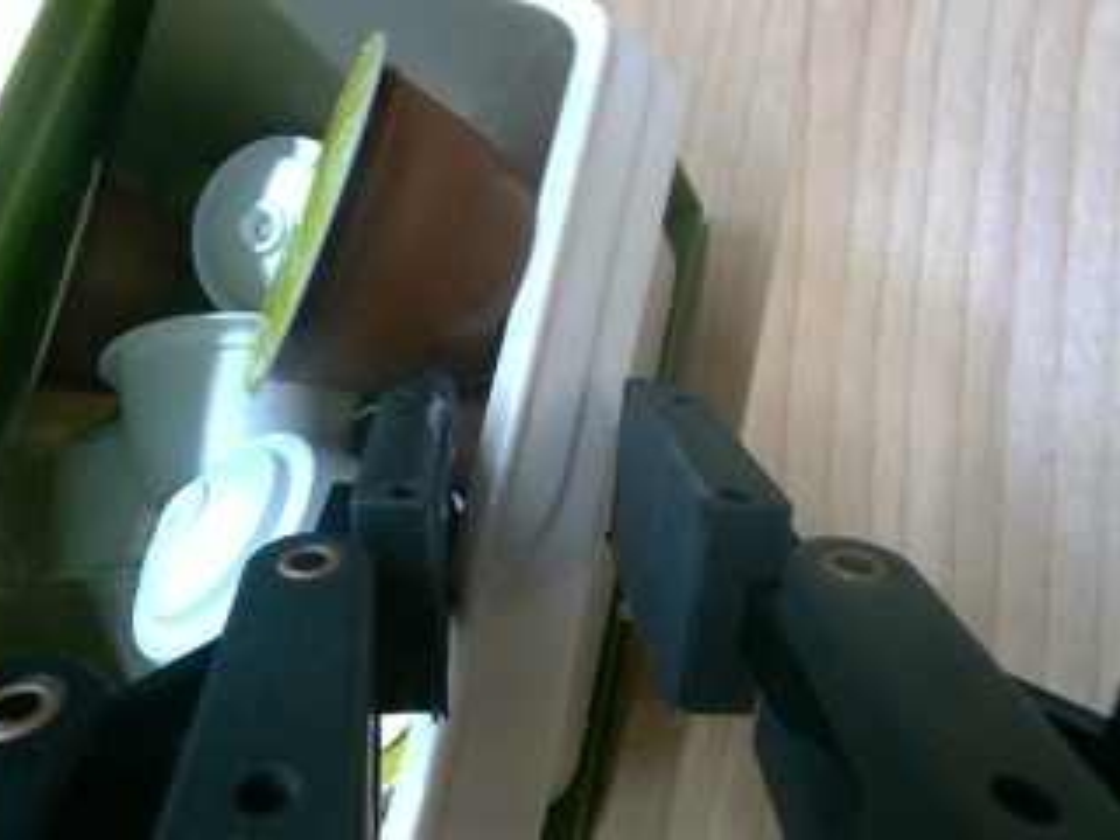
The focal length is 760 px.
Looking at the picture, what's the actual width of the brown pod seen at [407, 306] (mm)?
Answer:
26 mm
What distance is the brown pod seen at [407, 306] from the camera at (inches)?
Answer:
3.8 in
